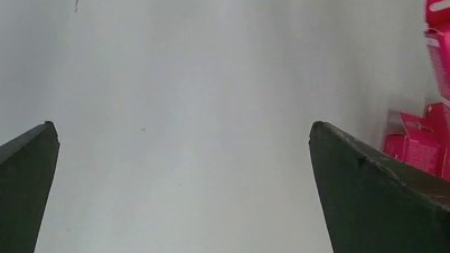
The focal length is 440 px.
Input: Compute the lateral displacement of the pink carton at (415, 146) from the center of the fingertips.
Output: Right by 0.208 meters.
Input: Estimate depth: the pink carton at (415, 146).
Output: 0.391 meters.
